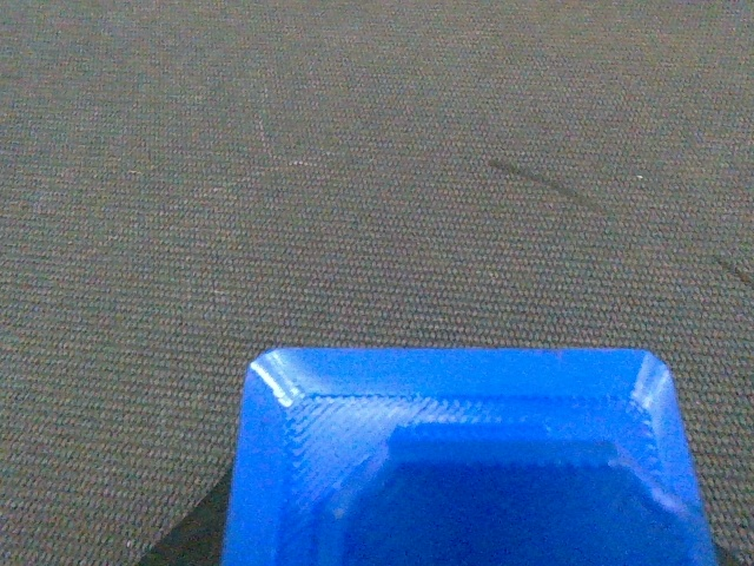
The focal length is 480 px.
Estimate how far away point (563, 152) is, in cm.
15.1
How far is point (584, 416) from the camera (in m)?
0.065
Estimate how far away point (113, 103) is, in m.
0.167
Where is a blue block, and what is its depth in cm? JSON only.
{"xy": [381, 456], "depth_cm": 5.5}
